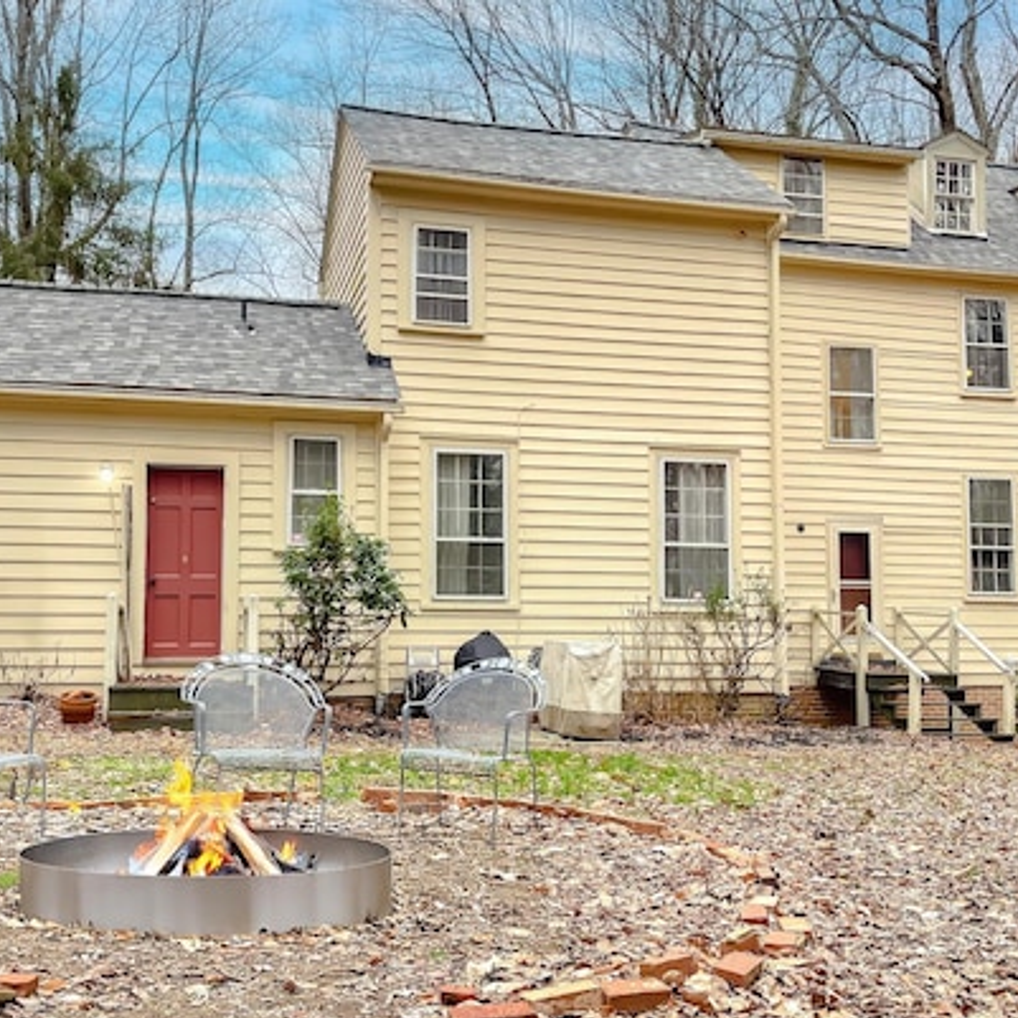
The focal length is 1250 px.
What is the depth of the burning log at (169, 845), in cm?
477.7
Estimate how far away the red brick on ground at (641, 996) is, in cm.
362.9
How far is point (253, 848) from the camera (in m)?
4.695
